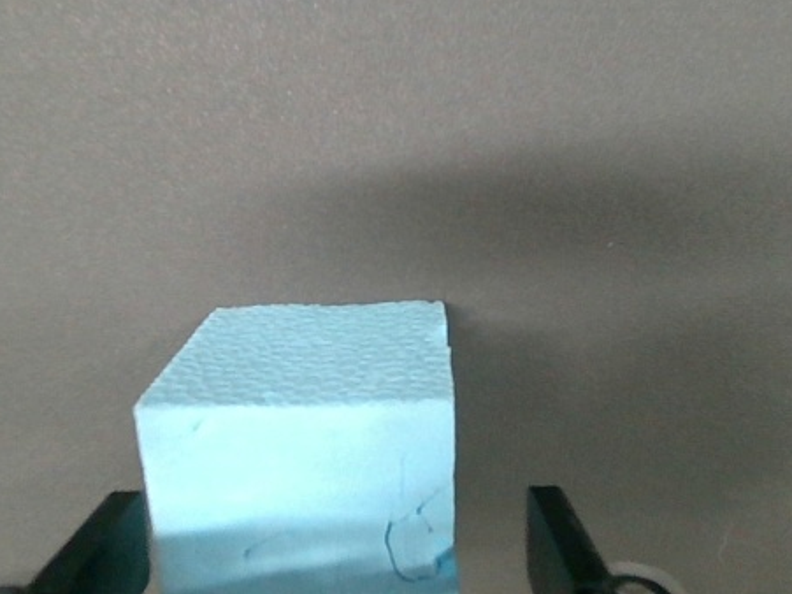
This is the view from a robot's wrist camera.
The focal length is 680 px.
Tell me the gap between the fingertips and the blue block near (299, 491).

Roughly 5.4 cm

